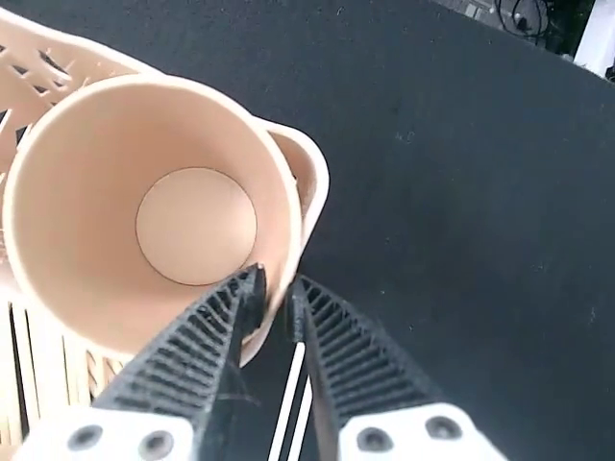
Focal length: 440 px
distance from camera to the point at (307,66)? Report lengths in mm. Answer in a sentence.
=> The distance from the camera to the point at (307,66) is 301 millimetres.
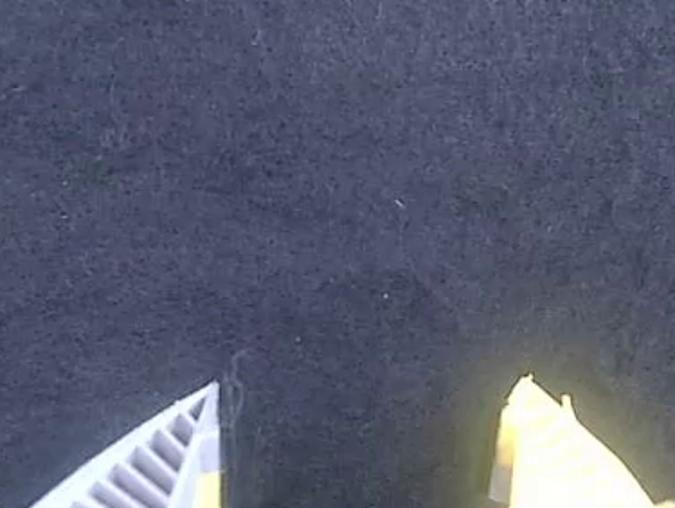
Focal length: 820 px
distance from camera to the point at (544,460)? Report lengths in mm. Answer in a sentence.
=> The distance from the camera to the point at (544,460) is 112 millimetres.
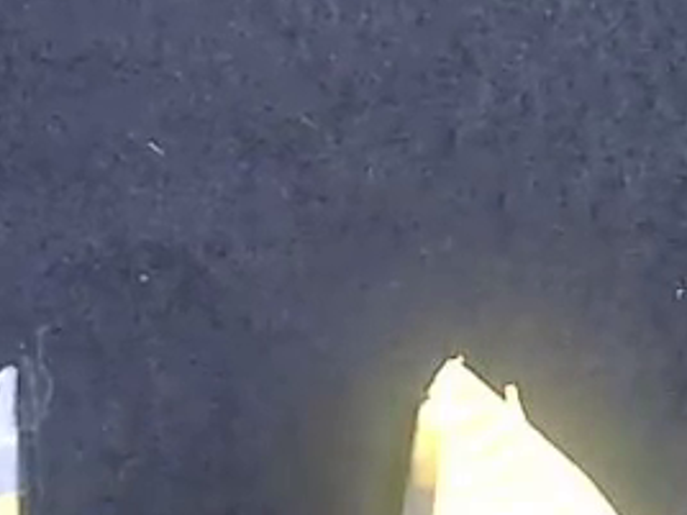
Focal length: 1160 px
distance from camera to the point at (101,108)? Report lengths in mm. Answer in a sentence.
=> The distance from the camera to the point at (101,108) is 159 millimetres.
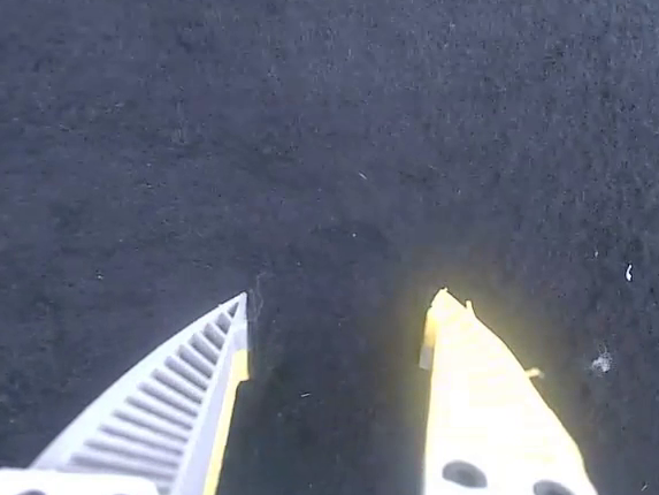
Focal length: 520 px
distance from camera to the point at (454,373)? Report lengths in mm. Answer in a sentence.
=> The distance from the camera to the point at (454,373) is 102 millimetres.
